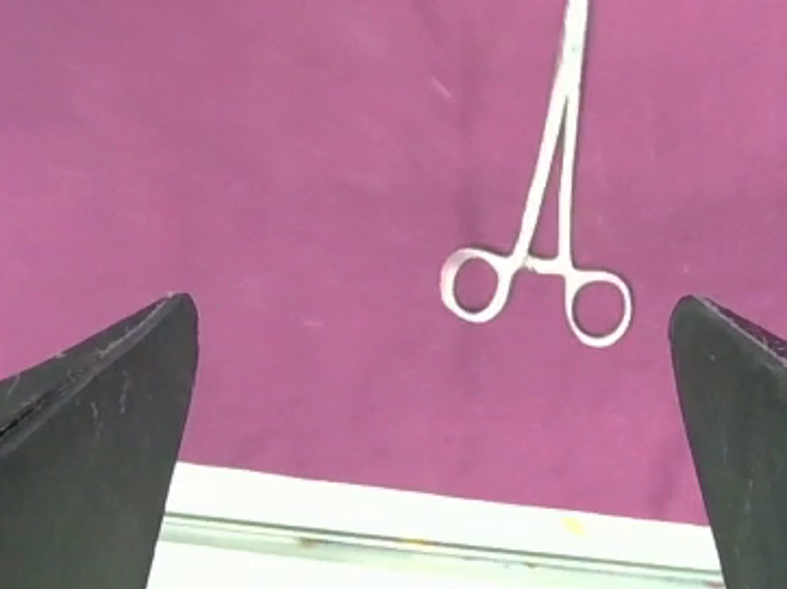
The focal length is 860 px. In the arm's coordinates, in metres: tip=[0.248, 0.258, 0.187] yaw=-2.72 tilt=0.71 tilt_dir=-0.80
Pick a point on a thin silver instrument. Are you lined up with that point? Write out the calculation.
Thin silver instrument: pixel (566, 94)
Where the gripper would land if it went straight down: (570, 168)
Offset right in the image ≈ -0.002 m
Offset up in the image ≈ 0.026 m
Image right, in the arm's axes = (cos(yaw), sin(yaw)) = (cos(-2.72), sin(-2.72)) = (-0.912, -0.409)
Image up, in the arm's axes = (-sin(yaw), cos(yaw)) = (0.409, -0.912)
Move = offset right * image right + offset up * image up = -0.002 * (-0.912, -0.409) + 0.026 * (0.409, -0.912) = (0.012, -0.023) m
Goal = tip + move = (0.248, 0.258) + (0.012, -0.023) = (0.260, 0.235) m
Length of the move = sqrt(0.012^2 + (-0.023)^2) = 0.026 m
Lined up (within 0.02 m)? 0.026 >= 0.02, so no
